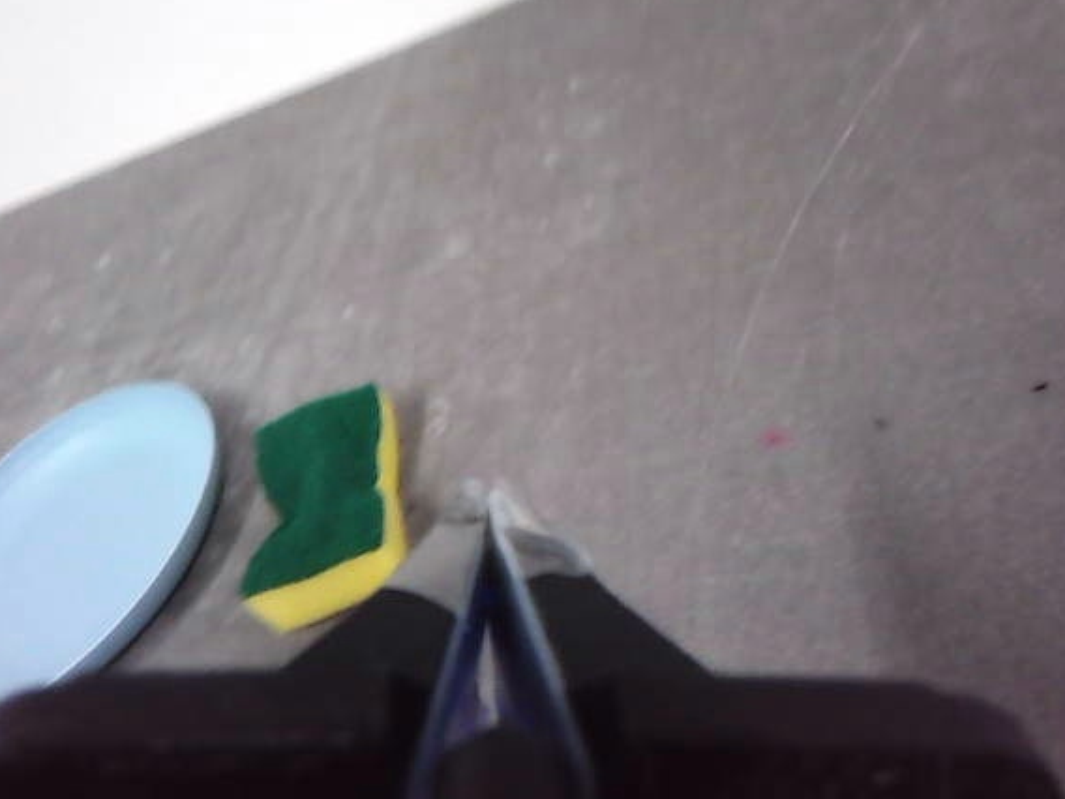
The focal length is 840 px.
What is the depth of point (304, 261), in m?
0.57
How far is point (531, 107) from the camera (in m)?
0.58
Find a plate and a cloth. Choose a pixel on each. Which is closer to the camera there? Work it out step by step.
Plate: pixel (51, 544), depth ~ 46.6 cm
Cloth: pixel (325, 505), depth ~ 35.1 cm
Comparison: 35.1 < 46.6
Answer: cloth
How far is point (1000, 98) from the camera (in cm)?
39.3
